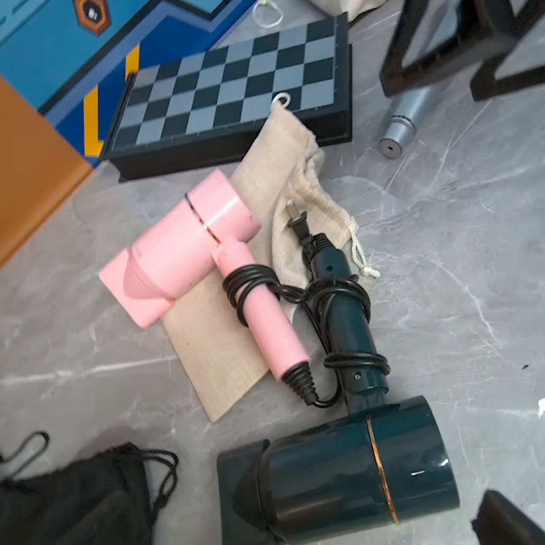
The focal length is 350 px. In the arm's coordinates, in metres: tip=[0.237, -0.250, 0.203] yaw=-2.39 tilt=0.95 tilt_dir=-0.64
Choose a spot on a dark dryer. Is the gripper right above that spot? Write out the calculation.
Dark dryer: at (348, 470)
Spot straight below the gripper: (359, 504)
Offset right in the picture: about -0.005 m
Offset up in the picture: about 0.016 m
Picture right, in the arm's axes = (cos(yaw), sin(yaw)) = (cos(-2.39), sin(-2.39)) = (-0.731, -0.683)
Picture up, in the arm's axes = (-sin(yaw), cos(yaw)) = (0.683, -0.731)
Move = offset right * picture right + offset up * picture up = -0.005 * (-0.731, -0.683) + 0.016 * (0.683, -0.731) = (0.015, -0.008) m
Target = tip + move = (0.237, -0.250) + (0.015, -0.008) = (0.252, -0.258) m
Distance to move = sqrt(0.015^2 + (-0.008)^2) = 0.017 m
Lined up (within 0.02 m)? 0.017 < 0.02, so yes
